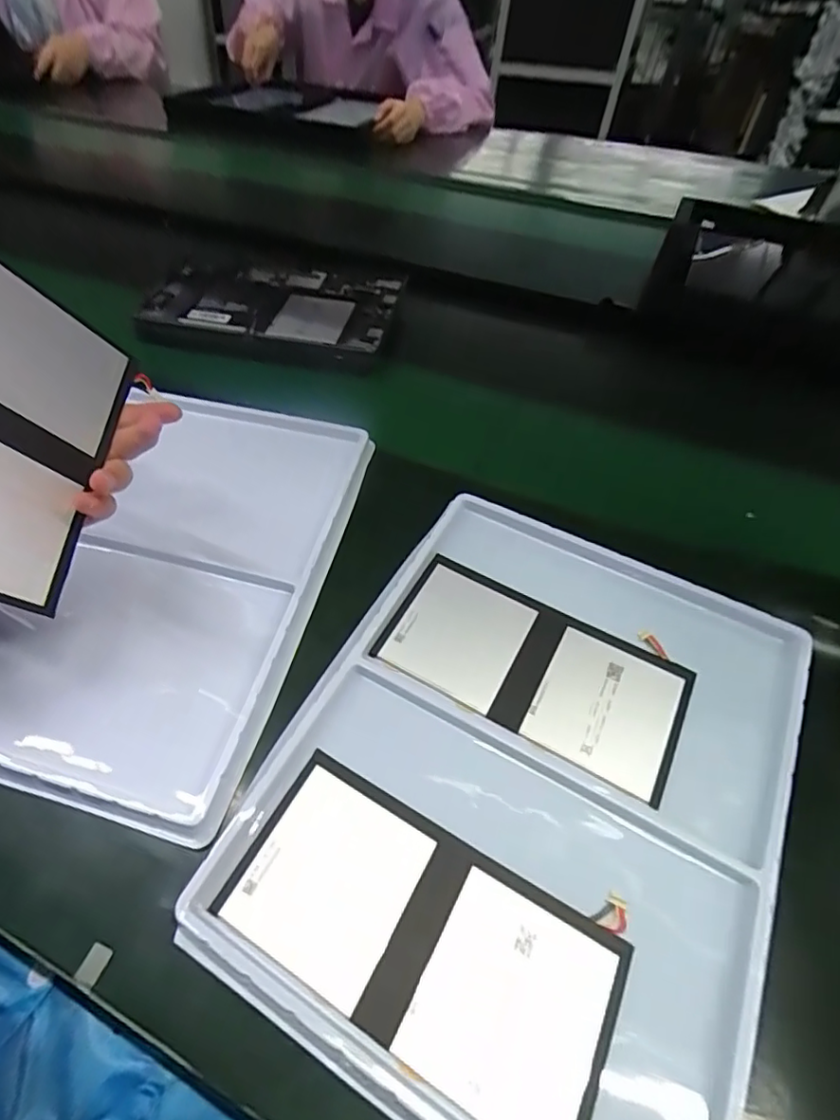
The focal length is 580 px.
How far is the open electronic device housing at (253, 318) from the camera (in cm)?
61.2
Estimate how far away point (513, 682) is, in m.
0.352
